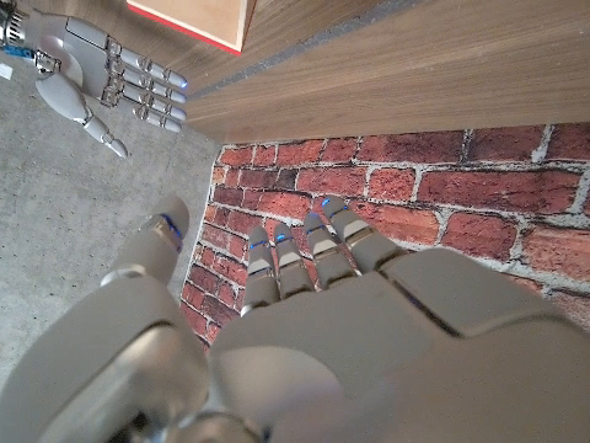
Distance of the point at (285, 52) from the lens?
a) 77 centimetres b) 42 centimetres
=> b)
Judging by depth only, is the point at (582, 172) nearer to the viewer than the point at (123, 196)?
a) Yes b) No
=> a)
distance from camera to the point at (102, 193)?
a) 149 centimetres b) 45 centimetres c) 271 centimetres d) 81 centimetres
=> d)
